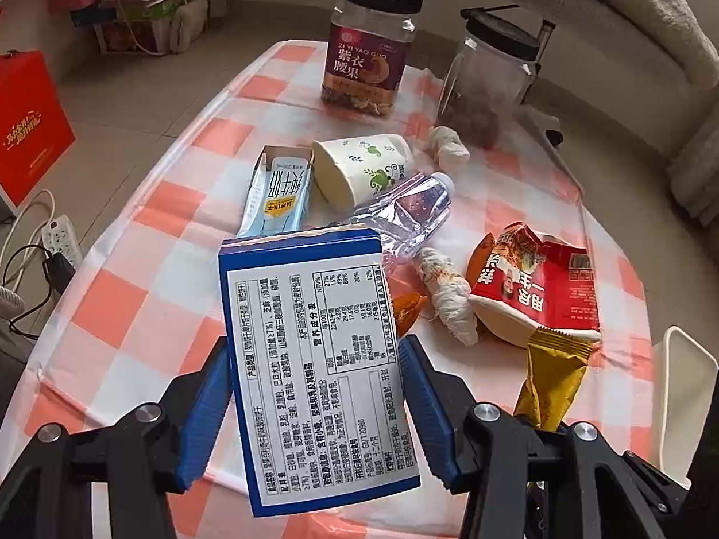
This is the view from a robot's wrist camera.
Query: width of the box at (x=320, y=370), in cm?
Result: 5.5 cm
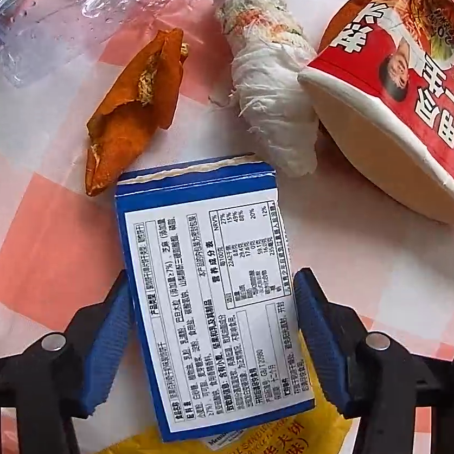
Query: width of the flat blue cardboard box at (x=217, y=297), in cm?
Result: 5.5 cm
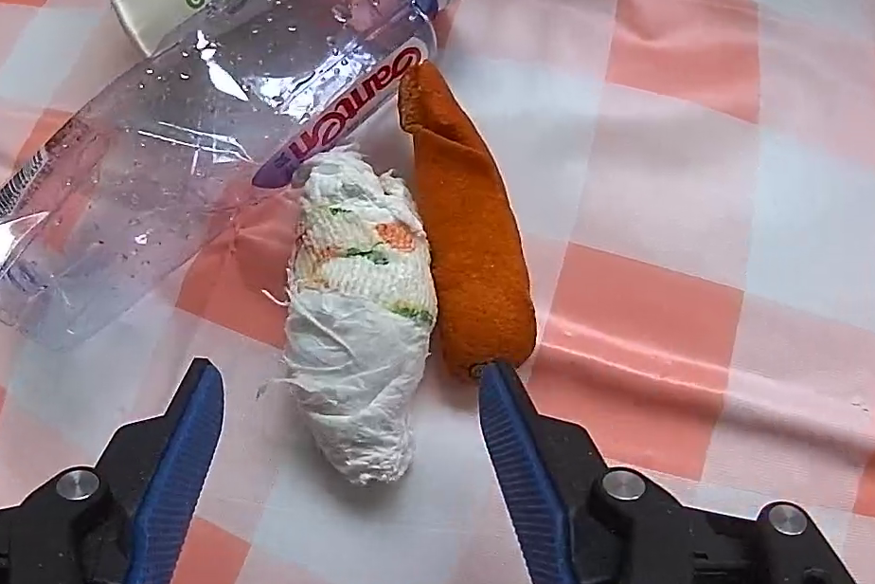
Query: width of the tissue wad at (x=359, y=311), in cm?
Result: 3.6 cm
